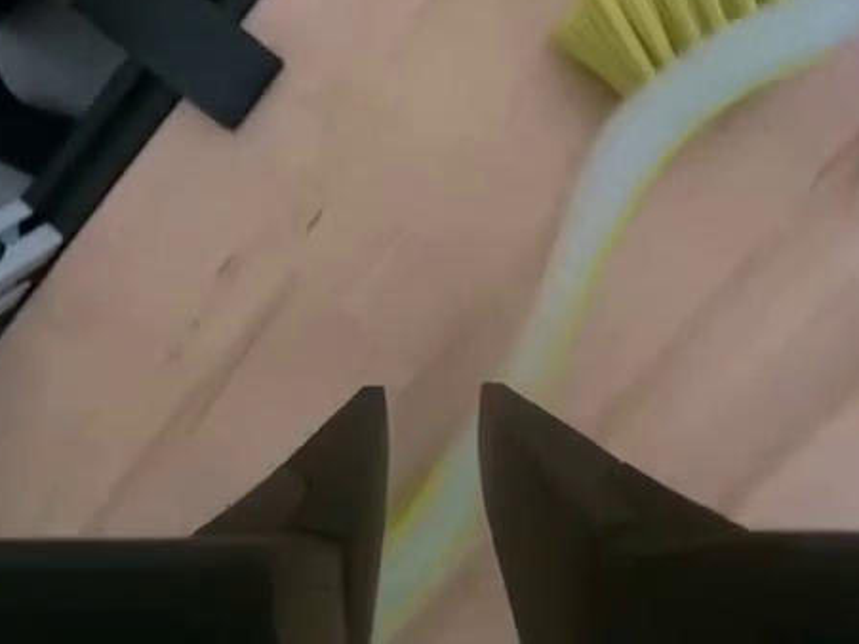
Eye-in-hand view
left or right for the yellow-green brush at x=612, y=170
Right

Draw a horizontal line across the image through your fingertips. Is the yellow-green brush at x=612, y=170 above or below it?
Above

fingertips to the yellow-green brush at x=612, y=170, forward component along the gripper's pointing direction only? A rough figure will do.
~2 inches

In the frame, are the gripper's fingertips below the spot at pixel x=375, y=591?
No

